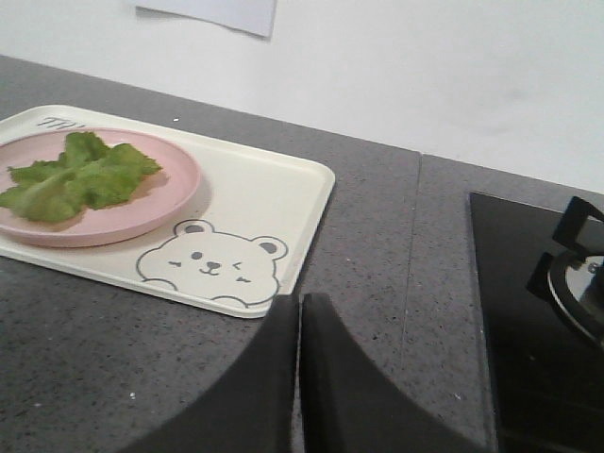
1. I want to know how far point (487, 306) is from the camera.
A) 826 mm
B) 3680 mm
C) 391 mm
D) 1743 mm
C)
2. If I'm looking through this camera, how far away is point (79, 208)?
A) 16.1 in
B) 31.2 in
A)
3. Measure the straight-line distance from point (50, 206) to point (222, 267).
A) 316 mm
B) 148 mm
B)
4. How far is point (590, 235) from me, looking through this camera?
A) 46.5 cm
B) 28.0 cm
A)
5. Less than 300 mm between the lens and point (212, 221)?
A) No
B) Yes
A)
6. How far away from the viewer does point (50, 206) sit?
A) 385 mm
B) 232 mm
A)
